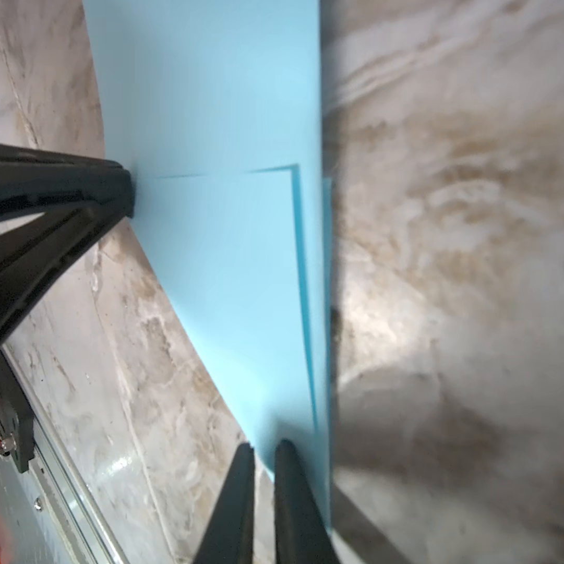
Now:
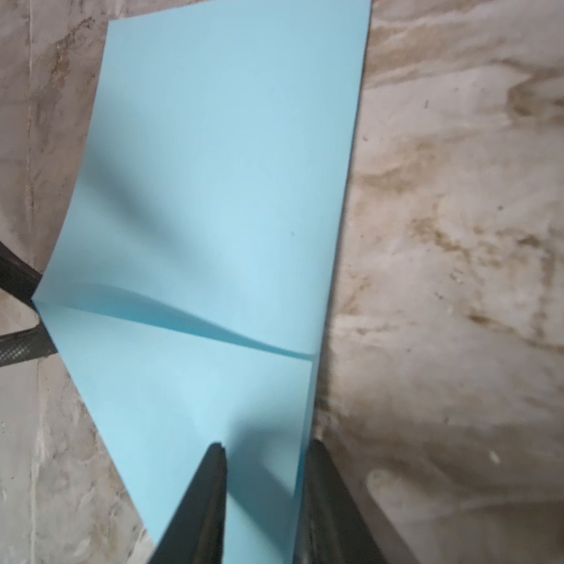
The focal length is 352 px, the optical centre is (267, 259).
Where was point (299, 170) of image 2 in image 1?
out of view
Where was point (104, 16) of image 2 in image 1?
out of view
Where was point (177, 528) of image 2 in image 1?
on the gripper
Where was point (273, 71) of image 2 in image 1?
out of view
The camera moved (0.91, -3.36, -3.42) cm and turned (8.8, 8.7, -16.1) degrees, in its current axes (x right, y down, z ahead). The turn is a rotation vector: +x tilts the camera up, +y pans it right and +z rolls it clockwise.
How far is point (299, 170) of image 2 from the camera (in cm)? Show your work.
In image 1: out of view, so can't triangulate
Depth ≈ 10.6 cm
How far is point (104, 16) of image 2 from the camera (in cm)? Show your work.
In image 1: out of view, so can't triangulate
Depth ≈ 18.2 cm
